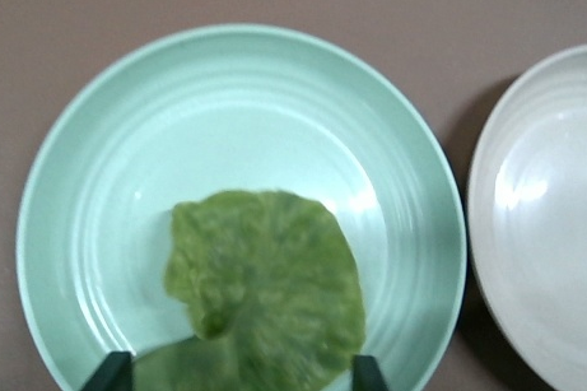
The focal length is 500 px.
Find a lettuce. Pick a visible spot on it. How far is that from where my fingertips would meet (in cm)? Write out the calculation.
Where the fingertips would meet: pixel (241, 388), depth ~ 16.4 cm
Lettuce: pixel (261, 266), depth ~ 22.1 cm
Ahead = object depth - fingertip depth = 22.1 - 16.4 = 5.7 cm
Right of the fingertips ~ 0.5 cm
Down from the fingertips ~ -3.3 cm
Straight-line distance = sqrt(ahead**2 + right**2 + down**2) = sqrt(5.7**2 + 0.5**2 + (-3.3)**2) = 6.6 cm
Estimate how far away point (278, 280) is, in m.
0.221
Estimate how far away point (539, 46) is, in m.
0.286
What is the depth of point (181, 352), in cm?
20.3
